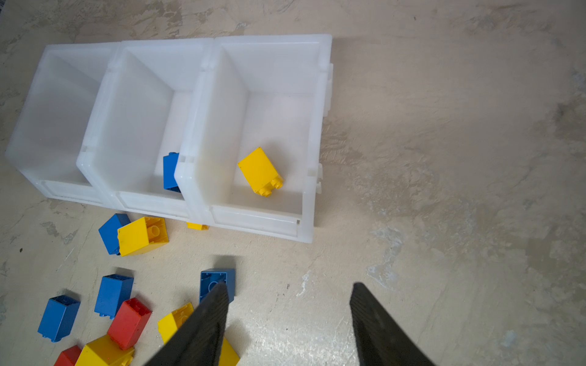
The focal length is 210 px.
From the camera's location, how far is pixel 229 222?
21.6 centimetres

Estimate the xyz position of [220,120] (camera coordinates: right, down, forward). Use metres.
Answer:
(-0.073, -0.059, 0.218)

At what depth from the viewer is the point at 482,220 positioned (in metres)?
0.207

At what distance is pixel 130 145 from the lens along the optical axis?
251mm

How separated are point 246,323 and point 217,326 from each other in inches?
6.94

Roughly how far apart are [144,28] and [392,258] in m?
0.498

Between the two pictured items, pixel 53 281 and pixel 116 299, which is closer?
pixel 116 299

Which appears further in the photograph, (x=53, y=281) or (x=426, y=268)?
(x=53, y=281)

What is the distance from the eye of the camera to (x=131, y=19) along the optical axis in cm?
36.4

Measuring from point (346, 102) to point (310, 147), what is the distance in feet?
0.394

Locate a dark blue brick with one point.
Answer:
(213, 277)

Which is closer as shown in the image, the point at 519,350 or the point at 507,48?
the point at 519,350

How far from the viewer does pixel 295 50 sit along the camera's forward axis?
20.0cm

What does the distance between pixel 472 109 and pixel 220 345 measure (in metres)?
0.306

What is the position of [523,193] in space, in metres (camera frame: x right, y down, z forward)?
(0.233, 0.012, 0.205)

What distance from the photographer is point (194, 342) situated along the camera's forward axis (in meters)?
0.064

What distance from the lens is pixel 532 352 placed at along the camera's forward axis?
0.181m

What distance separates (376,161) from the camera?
0.777ft
